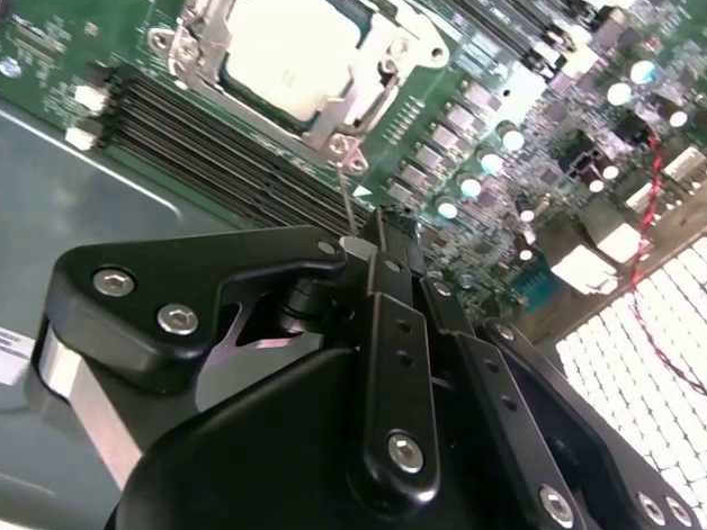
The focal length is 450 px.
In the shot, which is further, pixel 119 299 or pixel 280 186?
pixel 280 186

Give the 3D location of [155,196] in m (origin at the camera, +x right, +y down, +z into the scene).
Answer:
(-0.094, -0.033, 0.211)

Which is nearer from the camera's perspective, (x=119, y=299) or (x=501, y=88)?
(x=119, y=299)

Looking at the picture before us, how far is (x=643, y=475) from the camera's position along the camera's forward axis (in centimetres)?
8.8

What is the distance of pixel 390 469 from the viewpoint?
0.061 m

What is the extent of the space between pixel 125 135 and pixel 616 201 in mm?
216

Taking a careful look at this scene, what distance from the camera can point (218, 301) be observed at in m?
0.083

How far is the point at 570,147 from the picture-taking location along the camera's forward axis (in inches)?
7.33

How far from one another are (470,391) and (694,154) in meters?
0.153

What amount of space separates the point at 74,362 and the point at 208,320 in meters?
0.022

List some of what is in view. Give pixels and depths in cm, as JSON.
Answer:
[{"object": "cpu cover", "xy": [386, 78], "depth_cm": 17.2}, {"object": "green board", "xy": [62, 41], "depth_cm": 17.9}, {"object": "silver-grey cpu", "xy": [289, 56], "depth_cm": 16.8}, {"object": "thin locking lever", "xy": [345, 186], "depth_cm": 20.6}]

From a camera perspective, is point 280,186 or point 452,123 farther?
point 280,186

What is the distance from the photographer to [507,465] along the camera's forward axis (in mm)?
71

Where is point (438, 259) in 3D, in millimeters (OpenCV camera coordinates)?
(43, -3, 227)

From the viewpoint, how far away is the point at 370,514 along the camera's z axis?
2.42 inches

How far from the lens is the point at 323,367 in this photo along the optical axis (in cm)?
8.4

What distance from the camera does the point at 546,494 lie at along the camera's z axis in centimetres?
6.8

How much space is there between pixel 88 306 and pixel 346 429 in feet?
0.147
